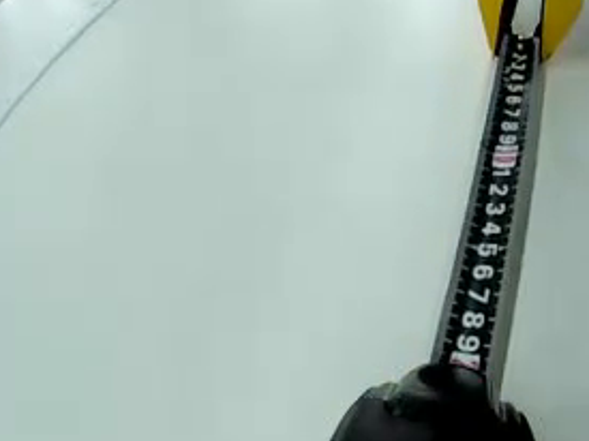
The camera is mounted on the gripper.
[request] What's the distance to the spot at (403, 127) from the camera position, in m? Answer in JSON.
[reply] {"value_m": 0.230}
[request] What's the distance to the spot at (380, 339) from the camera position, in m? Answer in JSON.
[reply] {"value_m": 0.167}
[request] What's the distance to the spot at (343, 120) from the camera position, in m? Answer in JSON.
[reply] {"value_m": 0.243}
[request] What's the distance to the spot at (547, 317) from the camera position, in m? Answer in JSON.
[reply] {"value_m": 0.153}
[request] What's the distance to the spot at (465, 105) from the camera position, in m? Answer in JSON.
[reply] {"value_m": 0.230}
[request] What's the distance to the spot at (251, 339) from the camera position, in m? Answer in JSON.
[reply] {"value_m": 0.182}
